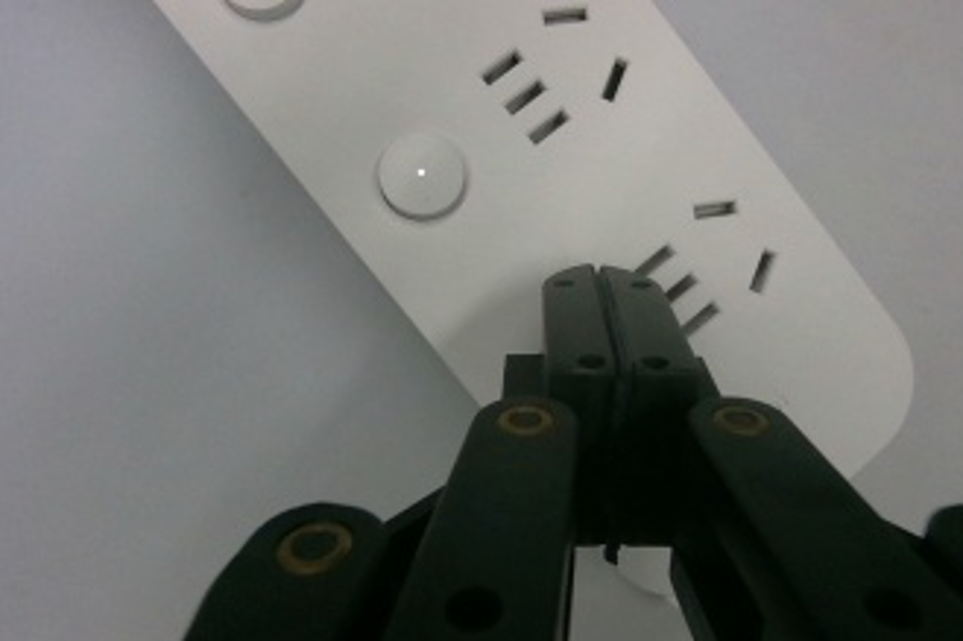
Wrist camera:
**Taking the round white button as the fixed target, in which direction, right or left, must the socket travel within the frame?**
left

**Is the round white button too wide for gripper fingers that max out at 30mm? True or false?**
false

